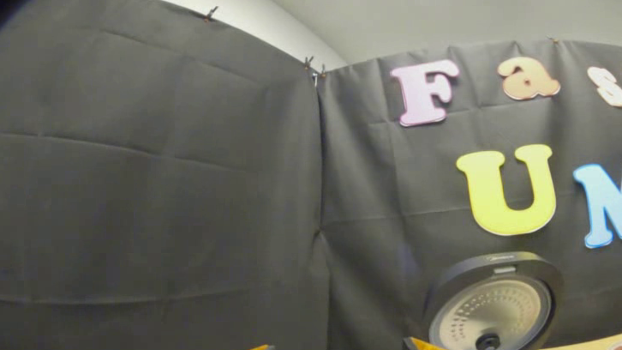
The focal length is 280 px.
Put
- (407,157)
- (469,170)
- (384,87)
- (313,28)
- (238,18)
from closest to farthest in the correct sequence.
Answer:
(469,170), (407,157), (384,87), (238,18), (313,28)

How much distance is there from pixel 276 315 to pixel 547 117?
1.271 metres

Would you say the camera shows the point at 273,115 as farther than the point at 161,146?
Yes

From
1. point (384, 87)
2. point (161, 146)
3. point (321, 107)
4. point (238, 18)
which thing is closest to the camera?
point (161, 146)

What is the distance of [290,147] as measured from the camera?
1.100 metres

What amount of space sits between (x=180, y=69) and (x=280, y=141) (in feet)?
1.653

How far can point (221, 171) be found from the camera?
82.6 centimetres

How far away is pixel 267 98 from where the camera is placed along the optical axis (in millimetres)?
1100

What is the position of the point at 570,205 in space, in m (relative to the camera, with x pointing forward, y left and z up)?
(0.594, -0.849, -0.081)

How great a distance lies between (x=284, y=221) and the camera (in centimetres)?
94.4

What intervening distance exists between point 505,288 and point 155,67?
42.05 inches

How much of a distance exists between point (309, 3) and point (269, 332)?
3.331 metres

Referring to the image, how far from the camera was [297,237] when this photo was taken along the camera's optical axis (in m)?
0.966

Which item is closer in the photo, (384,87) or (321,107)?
(384,87)

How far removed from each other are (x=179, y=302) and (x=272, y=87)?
0.993 m

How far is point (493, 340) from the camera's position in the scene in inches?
10.62

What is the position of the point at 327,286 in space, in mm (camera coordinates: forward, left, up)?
(976, -58, -486)

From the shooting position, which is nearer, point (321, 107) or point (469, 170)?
point (469, 170)

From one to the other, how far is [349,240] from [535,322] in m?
0.760

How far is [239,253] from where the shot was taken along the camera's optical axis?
770 mm

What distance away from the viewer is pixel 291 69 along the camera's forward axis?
4.276 ft

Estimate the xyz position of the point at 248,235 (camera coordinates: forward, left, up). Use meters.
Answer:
(0.818, 0.200, -0.209)

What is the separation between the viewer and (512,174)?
747 millimetres
